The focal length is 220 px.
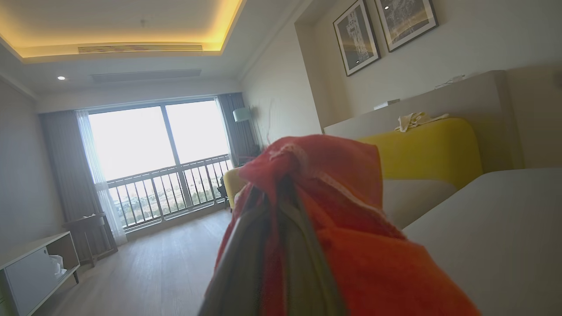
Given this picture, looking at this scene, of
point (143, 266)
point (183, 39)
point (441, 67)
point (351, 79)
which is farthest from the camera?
point (183, 39)

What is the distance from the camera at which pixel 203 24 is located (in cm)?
263.3

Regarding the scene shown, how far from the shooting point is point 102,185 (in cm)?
277.5

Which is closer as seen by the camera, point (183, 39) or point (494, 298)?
point (494, 298)

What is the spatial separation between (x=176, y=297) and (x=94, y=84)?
309.5 centimetres

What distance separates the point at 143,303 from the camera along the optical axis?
132.0cm

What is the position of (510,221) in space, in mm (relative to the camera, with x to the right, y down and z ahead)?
(631, 192, 556)

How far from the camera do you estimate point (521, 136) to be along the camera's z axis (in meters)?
1.255

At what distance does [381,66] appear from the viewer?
6.722ft

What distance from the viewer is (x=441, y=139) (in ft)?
3.920

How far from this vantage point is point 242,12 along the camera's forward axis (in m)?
2.453

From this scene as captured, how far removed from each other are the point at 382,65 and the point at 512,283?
80.86 inches

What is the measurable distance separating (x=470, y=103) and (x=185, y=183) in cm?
351.5

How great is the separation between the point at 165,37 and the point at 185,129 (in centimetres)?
143.1

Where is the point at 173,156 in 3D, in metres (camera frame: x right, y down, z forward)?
(-1.701, 0.071, 3.445)

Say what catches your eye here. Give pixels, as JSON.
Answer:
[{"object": "red fabric", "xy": [333, 211]}]

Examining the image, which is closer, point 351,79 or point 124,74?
point 351,79

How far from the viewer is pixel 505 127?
116.1 centimetres
